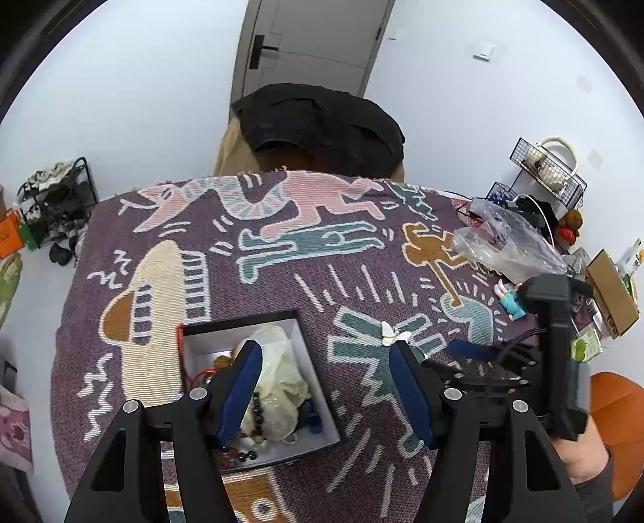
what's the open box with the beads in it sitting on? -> the open box is on the patterned purple blanket.
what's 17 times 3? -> 51
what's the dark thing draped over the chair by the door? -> a black jacket or cloth
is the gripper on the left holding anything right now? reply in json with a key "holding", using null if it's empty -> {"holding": null}
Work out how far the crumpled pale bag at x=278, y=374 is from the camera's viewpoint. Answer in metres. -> It's roughly 0.185 m from the lens.
